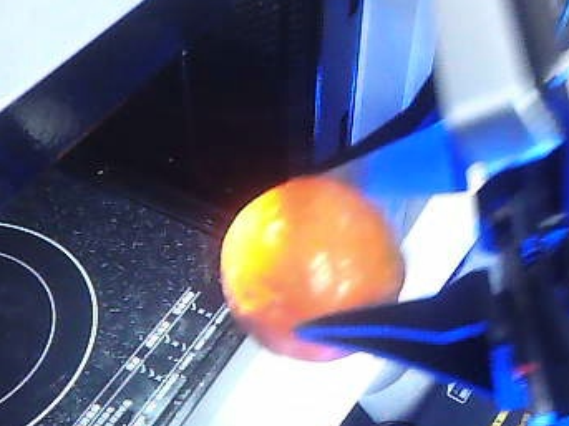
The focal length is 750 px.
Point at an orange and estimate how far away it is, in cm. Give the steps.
Pixel: (309, 251)
Endpoints: (245, 328), (371, 203)
Size in the image = sqrt((371 - 245)^2 + (328 - 203)^2) = 177 px
Actual size ≈ 7.0 cm
Depth = focal length * actual size / size in the image = 750 * 7.0 / 177 = 29.7 cm
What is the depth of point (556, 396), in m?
0.238
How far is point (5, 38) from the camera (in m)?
0.178
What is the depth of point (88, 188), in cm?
45.7
